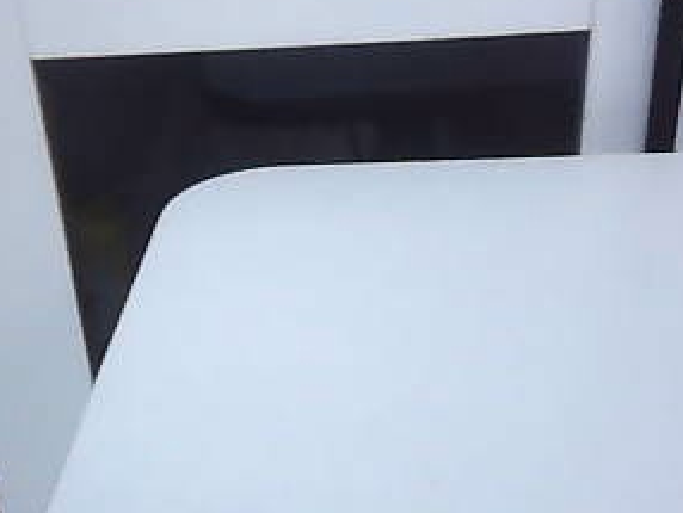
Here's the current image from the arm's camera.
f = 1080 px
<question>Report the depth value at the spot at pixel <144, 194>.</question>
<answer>approximately 548 millimeters</answer>
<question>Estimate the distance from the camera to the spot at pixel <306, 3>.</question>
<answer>approximately 499 millimeters</answer>
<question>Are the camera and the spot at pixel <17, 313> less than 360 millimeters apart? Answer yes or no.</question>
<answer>no</answer>
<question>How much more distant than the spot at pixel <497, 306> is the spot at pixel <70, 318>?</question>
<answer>approximately 195 millimeters</answer>
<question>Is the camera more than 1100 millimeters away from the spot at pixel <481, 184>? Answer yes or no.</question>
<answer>no</answer>
